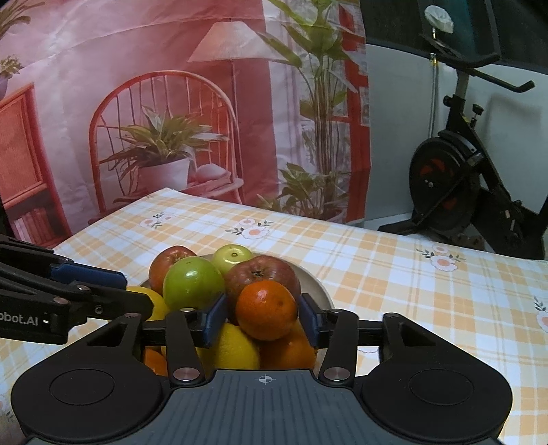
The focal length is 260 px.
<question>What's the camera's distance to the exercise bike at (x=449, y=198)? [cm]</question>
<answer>93.5 cm</answer>
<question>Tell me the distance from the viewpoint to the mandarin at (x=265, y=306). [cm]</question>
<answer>14.7 cm</answer>
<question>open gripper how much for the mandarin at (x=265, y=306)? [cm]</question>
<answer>3.8 cm</answer>
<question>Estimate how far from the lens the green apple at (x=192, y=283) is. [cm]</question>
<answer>16.4 cm</answer>
